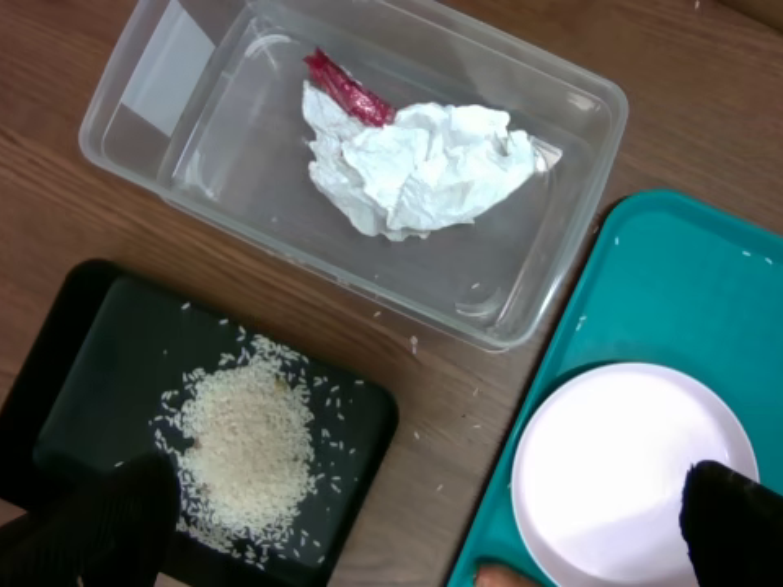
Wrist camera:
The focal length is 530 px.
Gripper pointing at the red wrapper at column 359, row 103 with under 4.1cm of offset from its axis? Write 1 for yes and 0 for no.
0

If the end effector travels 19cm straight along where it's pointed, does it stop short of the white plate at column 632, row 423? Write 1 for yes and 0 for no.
1

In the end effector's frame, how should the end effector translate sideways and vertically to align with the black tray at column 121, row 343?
25.0cm to the left; 14.9cm down

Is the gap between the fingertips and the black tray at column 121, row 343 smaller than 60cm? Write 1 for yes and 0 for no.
1

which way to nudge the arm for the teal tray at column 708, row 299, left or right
right

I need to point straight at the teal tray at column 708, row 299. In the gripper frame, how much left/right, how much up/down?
22.3cm to the right; 11.9cm down

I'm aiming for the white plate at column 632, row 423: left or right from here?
right

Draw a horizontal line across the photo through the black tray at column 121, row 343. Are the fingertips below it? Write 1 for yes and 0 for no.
1

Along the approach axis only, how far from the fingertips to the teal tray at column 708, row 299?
31.1cm

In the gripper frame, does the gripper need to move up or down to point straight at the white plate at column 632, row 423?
down

